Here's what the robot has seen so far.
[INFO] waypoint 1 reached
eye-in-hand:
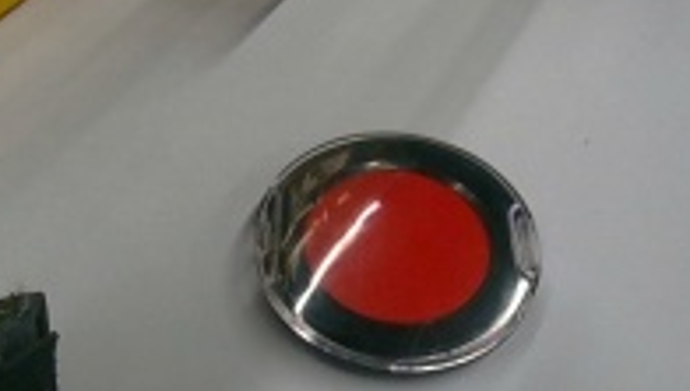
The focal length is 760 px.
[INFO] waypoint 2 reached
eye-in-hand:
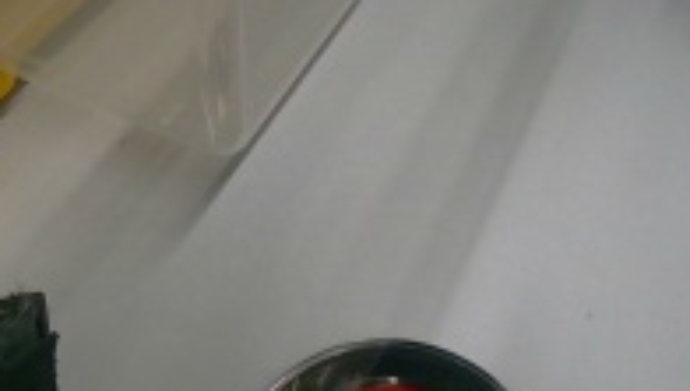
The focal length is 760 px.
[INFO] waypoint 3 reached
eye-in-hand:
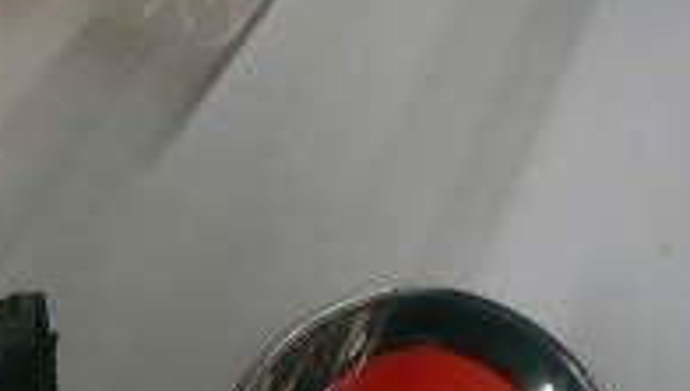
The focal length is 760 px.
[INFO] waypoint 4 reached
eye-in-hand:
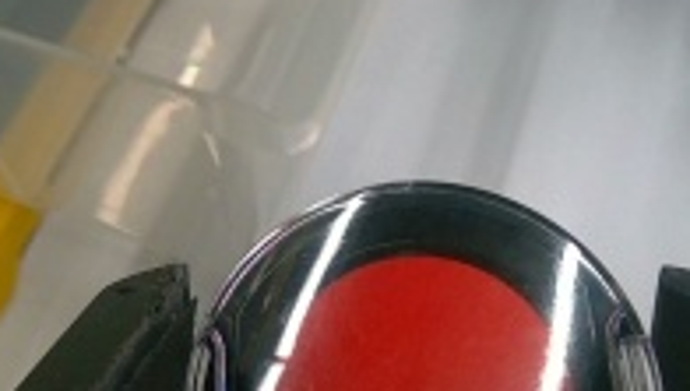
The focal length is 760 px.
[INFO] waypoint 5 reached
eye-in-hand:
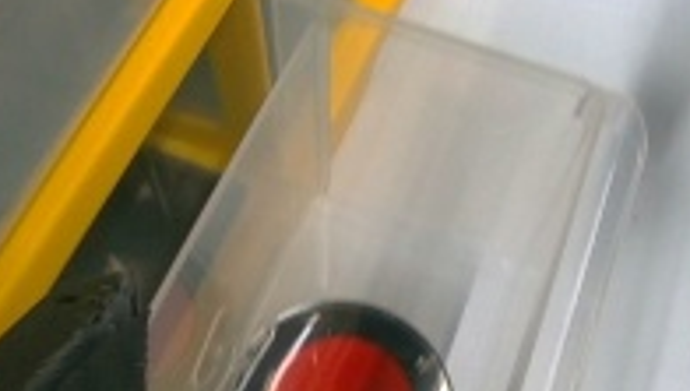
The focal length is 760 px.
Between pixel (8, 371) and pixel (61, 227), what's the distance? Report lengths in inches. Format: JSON {"result_in": 2.6}
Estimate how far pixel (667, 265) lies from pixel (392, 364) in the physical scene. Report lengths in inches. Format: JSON {"result_in": 4.6}
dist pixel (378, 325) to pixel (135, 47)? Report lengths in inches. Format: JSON {"result_in": 4.2}
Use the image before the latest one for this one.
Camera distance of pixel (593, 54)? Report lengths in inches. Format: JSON {"result_in": 10.8}
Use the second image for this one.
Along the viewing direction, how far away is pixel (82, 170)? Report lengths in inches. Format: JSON {"result_in": 7.8}
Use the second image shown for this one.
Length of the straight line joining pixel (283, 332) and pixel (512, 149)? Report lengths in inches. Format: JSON {"result_in": 3.4}
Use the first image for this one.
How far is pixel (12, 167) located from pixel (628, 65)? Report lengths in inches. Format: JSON {"result_in": 6.6}
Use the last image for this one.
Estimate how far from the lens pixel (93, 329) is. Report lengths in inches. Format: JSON {"result_in": 3.1}
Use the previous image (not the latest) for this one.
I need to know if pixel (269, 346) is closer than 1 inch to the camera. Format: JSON {"result": false}
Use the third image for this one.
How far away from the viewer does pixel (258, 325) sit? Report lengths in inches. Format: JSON {"result_in": 5.3}
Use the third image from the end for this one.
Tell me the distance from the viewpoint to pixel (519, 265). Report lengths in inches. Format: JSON {"result_in": 5.6}
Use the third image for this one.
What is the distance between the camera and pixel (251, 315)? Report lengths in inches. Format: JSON {"result_in": 5.3}
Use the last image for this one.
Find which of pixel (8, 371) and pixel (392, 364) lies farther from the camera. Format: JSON {"result": "pixel (392, 364)"}
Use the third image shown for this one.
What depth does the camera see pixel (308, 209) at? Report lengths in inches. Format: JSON {"result_in": 5.8}
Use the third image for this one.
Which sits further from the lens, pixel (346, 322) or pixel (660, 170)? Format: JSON {"result": "pixel (660, 170)"}
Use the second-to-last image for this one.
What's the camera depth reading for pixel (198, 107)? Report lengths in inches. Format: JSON {"result_in": 5.2}
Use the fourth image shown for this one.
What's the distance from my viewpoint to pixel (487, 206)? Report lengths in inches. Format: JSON {"result_in": 3.6}
